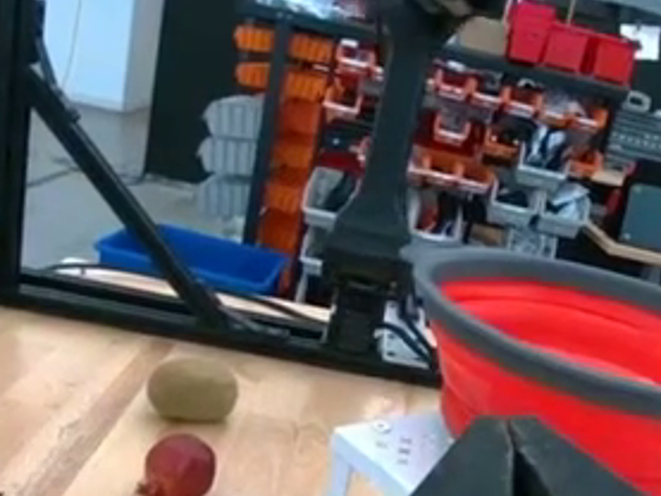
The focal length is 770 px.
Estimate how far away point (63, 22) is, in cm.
503.2
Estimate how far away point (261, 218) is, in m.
2.767
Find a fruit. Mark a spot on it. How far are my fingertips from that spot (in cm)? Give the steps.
Where the fingertips would meet: pixel (500, 444), depth ≈ 10.9 cm
Fruit: pixel (180, 456), depth ≈ 51.2 cm
Forward = object depth − fingertip depth = 51.2 − 10.9 = 40.3 cm
Right of the fingertips ≈ -17.4 cm
Down from the fingertips ≈ 7.7 cm
Total distance = √(forward² + right² + down²) = √(40.3² + (-17.4)² + 7.7²) = 44.6 cm
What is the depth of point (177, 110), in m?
4.335
